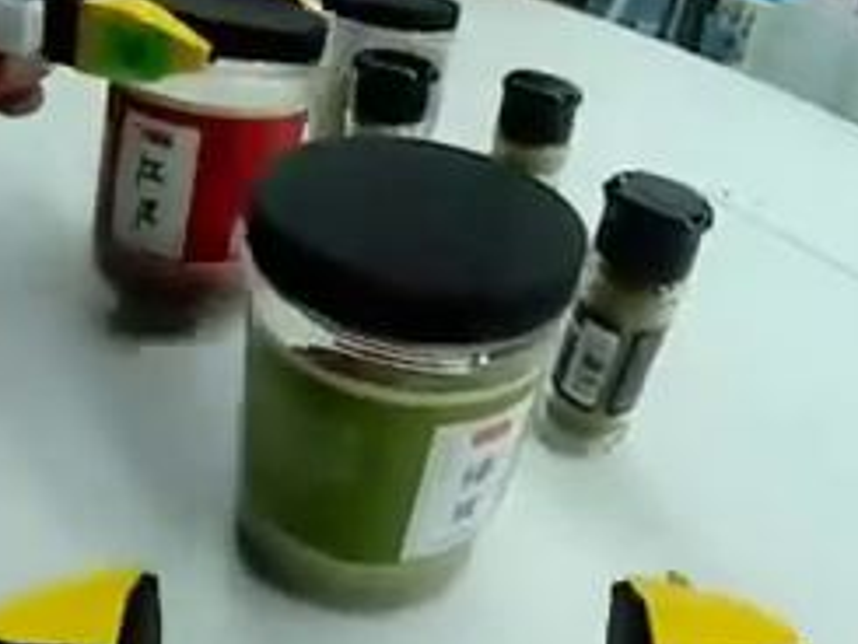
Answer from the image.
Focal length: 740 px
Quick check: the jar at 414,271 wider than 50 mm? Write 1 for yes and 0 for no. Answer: 1
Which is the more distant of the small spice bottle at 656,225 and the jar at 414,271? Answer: The small spice bottle lies farther out.
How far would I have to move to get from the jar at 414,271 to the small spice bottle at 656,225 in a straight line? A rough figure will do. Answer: They're about 5 in apart.
